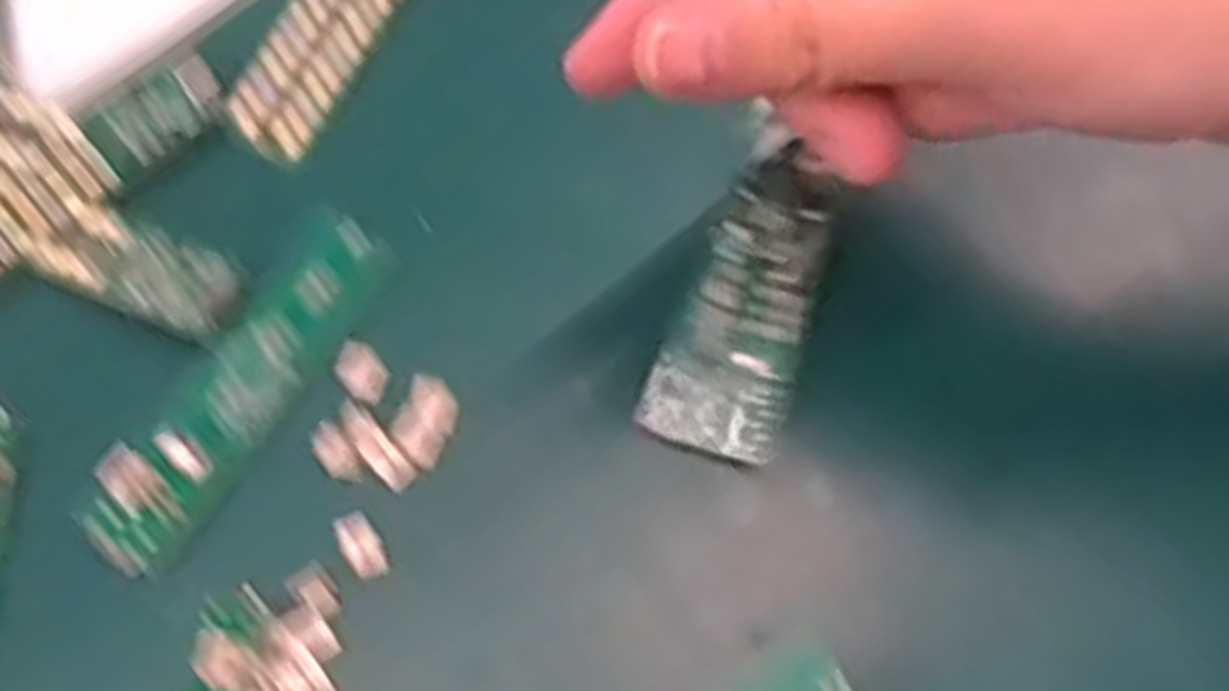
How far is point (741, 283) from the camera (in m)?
0.28
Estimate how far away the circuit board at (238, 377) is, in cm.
28.3
